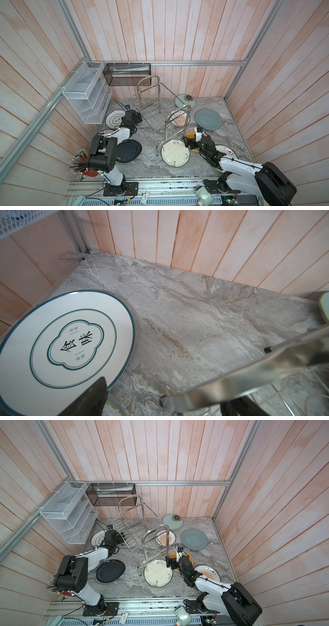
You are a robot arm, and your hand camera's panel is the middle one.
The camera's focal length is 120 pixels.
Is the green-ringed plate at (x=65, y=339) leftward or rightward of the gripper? Left.
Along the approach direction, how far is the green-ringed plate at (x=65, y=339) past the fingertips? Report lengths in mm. 106 millimetres.
